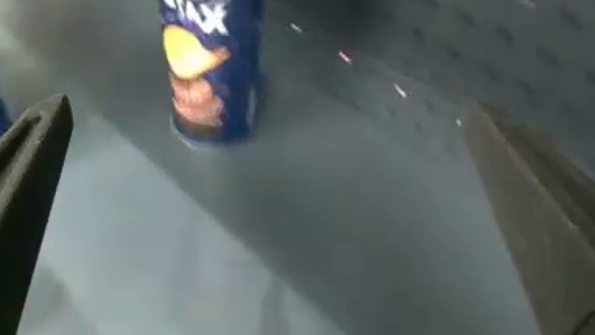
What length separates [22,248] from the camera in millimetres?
90

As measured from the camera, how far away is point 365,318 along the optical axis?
1.047ft

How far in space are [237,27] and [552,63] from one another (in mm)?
179

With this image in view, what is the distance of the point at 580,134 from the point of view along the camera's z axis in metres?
0.315

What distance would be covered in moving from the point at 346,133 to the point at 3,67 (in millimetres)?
305

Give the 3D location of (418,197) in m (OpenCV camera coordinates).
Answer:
(0.083, 0.020, 0.374)

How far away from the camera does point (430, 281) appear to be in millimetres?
336

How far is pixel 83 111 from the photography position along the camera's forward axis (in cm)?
39.7

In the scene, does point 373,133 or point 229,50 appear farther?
point 373,133

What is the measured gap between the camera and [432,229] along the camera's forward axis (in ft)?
1.177

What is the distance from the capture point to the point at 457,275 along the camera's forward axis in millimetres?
341

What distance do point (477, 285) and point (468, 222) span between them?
4.6 centimetres

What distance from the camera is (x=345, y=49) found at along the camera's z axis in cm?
39.3

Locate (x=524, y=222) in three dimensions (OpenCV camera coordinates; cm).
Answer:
(4.3, 1.0, 10.4)

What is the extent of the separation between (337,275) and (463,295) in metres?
0.077

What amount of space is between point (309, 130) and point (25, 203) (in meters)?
0.321

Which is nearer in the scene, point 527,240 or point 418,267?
point 527,240

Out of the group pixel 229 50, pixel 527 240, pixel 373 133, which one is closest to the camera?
pixel 527 240

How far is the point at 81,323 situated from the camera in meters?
0.301

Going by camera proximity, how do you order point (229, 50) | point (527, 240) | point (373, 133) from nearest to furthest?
point (527, 240) < point (229, 50) < point (373, 133)

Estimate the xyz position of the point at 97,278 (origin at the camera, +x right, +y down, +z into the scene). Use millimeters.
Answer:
(-128, 71, 318)

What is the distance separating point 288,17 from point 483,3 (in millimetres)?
161

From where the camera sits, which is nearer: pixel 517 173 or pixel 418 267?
pixel 517 173
